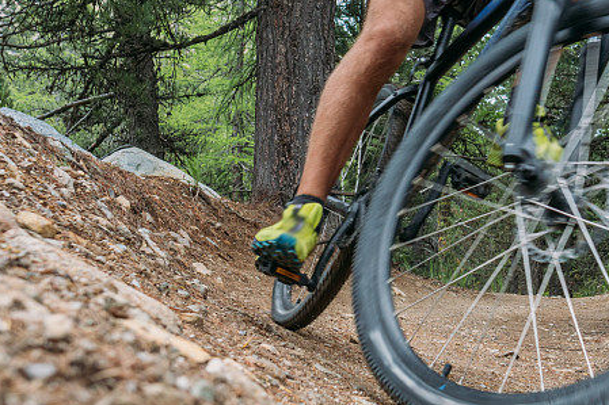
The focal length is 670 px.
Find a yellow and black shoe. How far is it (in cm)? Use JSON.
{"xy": [289, 236], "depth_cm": 123.5}
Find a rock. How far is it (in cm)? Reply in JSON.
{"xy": [86, 275], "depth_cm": 90.6}
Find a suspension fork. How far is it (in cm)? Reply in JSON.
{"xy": [545, 34], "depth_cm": 96.6}
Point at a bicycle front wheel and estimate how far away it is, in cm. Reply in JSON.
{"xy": [598, 220], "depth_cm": 107.1}
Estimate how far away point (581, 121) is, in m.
1.13
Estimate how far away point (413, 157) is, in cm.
113.3
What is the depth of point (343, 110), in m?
1.29
